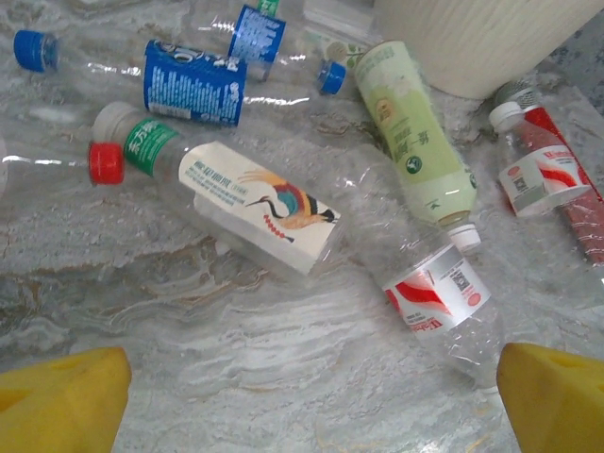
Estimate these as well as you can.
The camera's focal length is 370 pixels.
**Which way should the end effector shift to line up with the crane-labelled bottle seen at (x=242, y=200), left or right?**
The answer is left.

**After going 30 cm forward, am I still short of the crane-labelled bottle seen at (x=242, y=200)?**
No

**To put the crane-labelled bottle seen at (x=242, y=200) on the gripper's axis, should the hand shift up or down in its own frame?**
Shift down.

